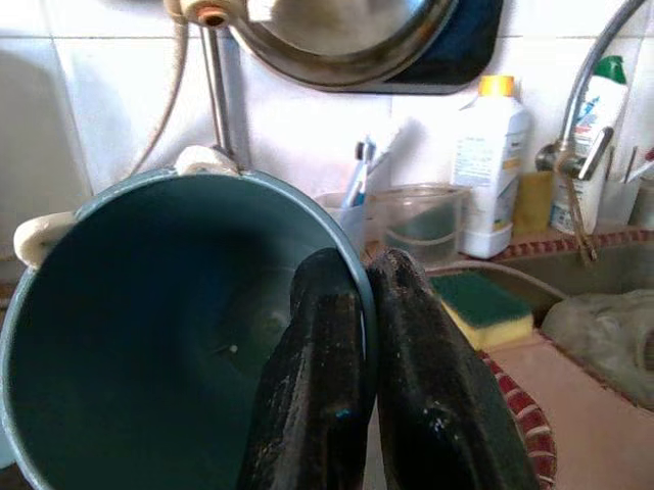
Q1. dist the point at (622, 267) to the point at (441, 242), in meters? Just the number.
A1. 0.349

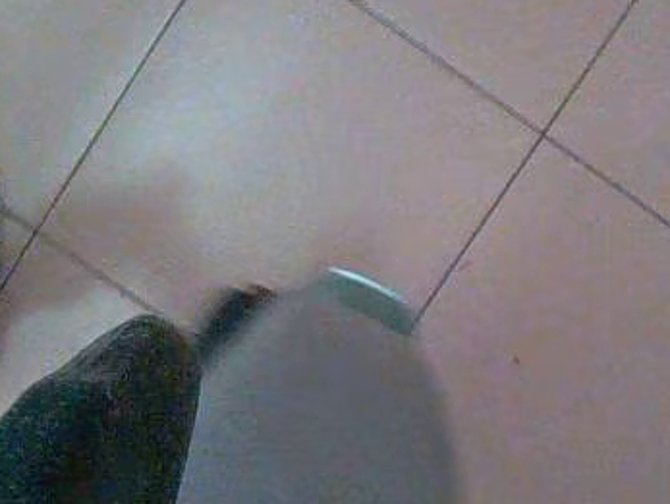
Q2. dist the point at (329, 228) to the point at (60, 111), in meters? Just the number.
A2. 0.230

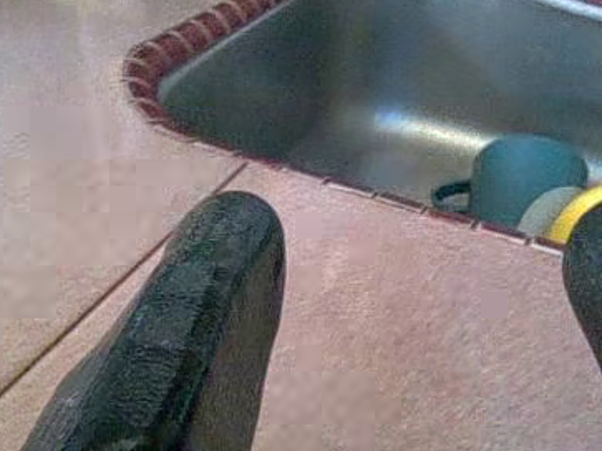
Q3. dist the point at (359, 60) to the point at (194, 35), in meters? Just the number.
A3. 0.196

